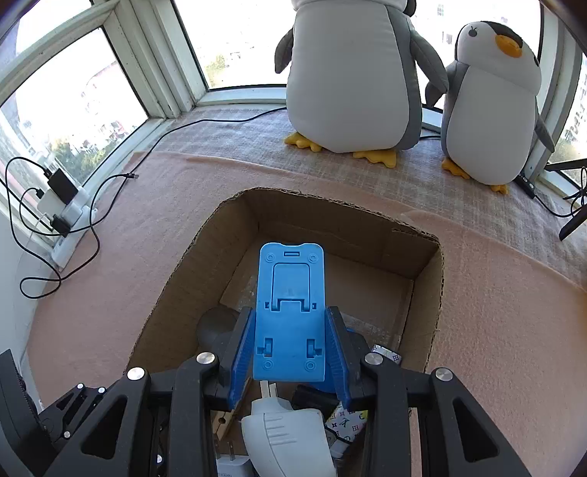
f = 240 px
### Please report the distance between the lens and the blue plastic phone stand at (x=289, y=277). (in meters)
It's roughly 0.122 meters from the lens.

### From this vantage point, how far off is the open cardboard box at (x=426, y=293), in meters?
Depth: 0.141 meters.

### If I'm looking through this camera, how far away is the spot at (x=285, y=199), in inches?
Somewhere near 7.2 inches.

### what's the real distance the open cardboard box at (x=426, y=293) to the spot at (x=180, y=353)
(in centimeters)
Around 19.5 centimeters, point to point.

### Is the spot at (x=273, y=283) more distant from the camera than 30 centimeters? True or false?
False.

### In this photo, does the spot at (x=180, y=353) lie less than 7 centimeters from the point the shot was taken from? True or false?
False.

